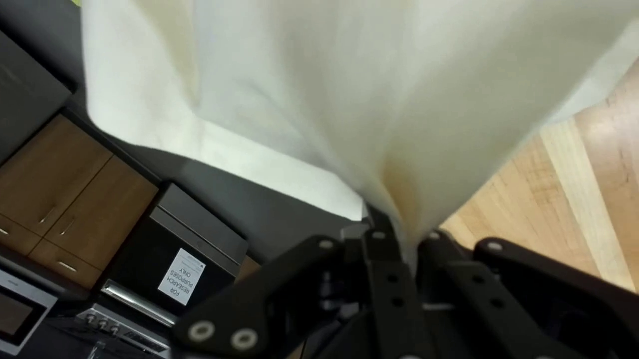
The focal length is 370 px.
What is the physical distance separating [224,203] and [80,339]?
118.4 cm

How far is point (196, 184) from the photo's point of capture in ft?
7.774

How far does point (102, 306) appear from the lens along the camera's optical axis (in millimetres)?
1924

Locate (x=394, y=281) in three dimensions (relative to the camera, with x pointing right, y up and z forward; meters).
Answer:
(0.019, -0.026, 0.094)

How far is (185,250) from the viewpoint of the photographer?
2318mm

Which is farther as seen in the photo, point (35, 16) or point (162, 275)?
point (162, 275)

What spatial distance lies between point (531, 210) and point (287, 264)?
365 mm

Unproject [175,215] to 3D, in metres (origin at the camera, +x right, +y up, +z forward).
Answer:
(-0.914, -0.229, 2.330)

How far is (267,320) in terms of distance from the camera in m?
0.090

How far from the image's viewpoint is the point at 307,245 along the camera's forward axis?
4.65 inches

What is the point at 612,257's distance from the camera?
0.411 meters

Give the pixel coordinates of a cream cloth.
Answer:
[399,99]

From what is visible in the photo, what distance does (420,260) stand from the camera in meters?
0.124

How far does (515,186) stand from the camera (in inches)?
14.46

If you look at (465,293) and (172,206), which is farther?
(172,206)

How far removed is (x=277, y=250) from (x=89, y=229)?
1.216m

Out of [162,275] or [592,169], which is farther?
[162,275]

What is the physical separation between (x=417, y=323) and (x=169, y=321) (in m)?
2.364
